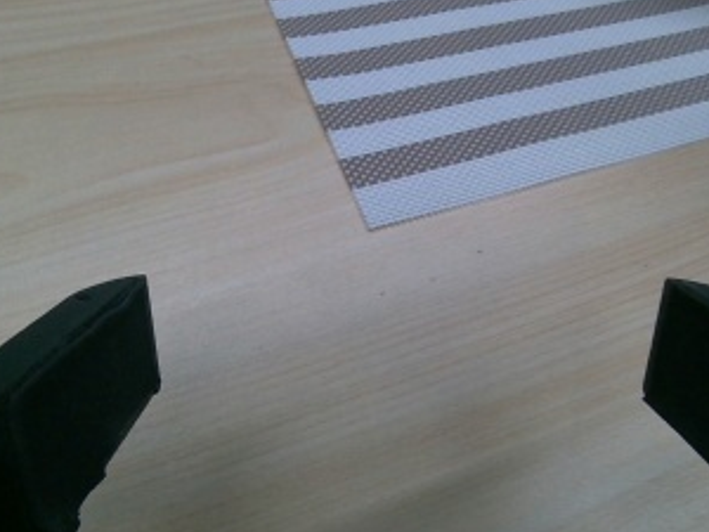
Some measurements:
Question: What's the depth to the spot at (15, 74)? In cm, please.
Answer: I'd estimate 16.5 cm.

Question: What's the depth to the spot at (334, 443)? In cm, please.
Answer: I'd estimate 11.6 cm.

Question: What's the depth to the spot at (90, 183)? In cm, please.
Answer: I'd estimate 14.6 cm.

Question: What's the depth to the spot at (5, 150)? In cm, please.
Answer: I'd estimate 15.0 cm.

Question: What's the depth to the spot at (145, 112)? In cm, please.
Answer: I'd estimate 16.1 cm.

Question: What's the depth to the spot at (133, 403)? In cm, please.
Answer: I'd estimate 8.3 cm.

